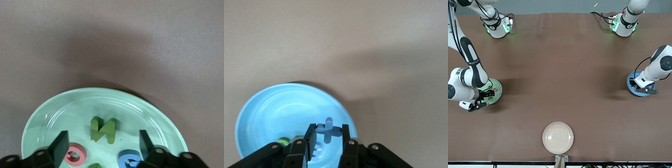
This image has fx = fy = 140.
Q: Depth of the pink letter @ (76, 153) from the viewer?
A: Depth: 18.3 cm.
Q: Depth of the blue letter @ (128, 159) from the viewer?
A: Depth: 17.4 cm.
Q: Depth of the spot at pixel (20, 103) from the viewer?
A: Depth: 17.7 cm.
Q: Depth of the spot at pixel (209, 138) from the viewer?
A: Depth: 15.8 cm.
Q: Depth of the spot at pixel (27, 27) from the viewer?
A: Depth: 14.9 cm.
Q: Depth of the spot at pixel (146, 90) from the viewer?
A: Depth: 15.2 cm.
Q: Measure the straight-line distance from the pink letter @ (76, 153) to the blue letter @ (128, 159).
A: It's about 7.1 cm.
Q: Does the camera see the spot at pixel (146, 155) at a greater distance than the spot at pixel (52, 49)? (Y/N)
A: N
